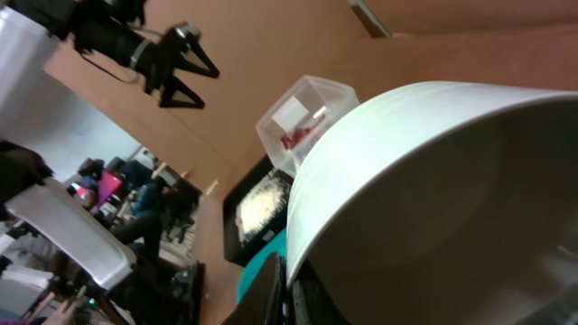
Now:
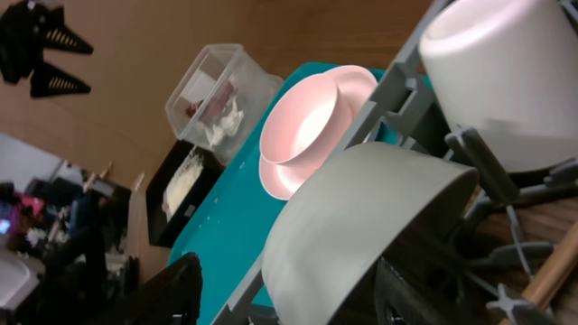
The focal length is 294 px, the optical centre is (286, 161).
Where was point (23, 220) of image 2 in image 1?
[101, 194]
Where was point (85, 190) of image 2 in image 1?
[153, 177]
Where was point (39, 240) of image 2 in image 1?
[109, 213]
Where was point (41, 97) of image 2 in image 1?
[165, 107]
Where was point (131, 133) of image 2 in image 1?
[215, 141]
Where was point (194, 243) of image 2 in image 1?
hidden
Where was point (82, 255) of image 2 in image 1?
[142, 237]
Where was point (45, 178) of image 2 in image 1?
[125, 158]
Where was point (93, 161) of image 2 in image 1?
[179, 161]
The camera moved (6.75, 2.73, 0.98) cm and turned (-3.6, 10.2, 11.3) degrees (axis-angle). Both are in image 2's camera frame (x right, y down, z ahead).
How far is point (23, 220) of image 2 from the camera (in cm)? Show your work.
Match in image 1: (101, 194)
Lens distortion: small
Corrected for the turn = (101, 194) rotated by (3.6, -10.2, -11.3) degrees = (31, 225)
Disparity in x = 31 - 23 = 8 px, too small to triangulate
Depth by eye ~ 231.7 cm
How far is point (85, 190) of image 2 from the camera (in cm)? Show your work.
Match in image 1: (153, 177)
Lens distortion: small
Corrected for the turn = (153, 177) rotated by (3.6, -10.2, -11.3) degrees = (89, 193)
Disparity in x = 89 - 85 = 4 px, too small to triangulate
Depth by eye ~ 328.9 cm
